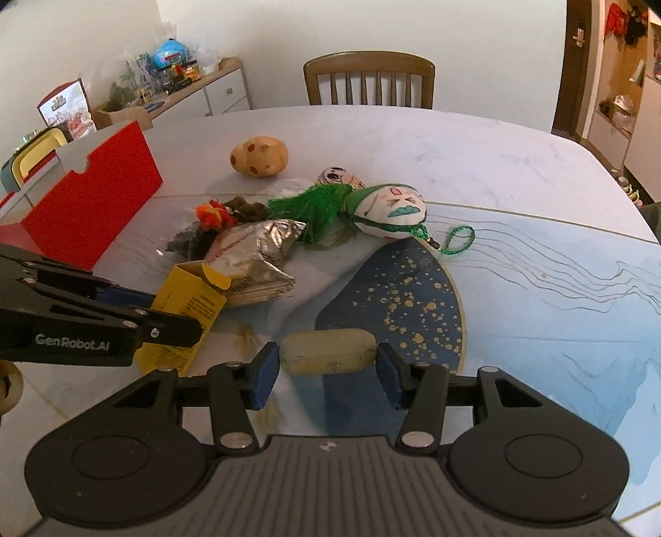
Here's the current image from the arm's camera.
What's the range from the camera to point (x=330, y=468)? Roughly is fine. Say it as you would aloud. forty-nine millimetres
Depth check: is point (x=259, y=184) in front of point (x=465, y=101) from the camera's point of view? True or false? true
Check: point (x=498, y=47) nearer than 1800 millimetres to camera? True or false? true
Which has more distance from the camera: point (x=571, y=219) or point (x=260, y=275)? point (x=571, y=219)
point (x=488, y=212) further than 100 millimetres from cam
True or false? true
